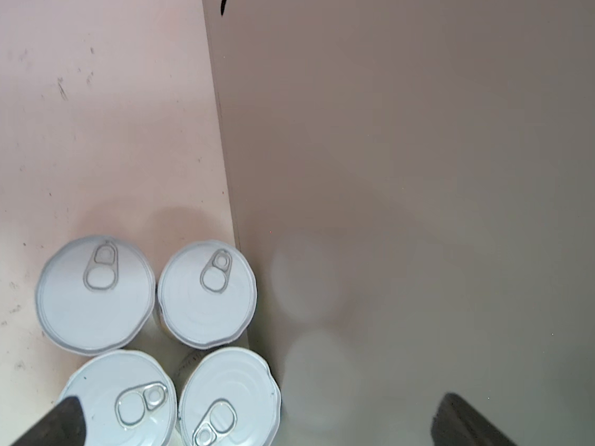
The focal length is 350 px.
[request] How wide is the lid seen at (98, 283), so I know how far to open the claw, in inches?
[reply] Roughly 2.9 inches.
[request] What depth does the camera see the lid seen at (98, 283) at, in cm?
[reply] Roughly 24.2 centimetres.
